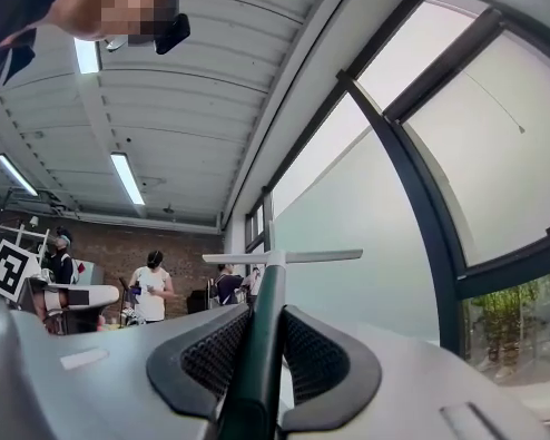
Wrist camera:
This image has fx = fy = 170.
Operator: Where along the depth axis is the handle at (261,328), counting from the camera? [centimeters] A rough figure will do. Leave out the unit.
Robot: 9
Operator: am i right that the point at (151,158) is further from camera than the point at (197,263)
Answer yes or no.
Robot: No.
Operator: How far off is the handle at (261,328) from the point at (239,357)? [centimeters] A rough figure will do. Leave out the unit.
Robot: 2
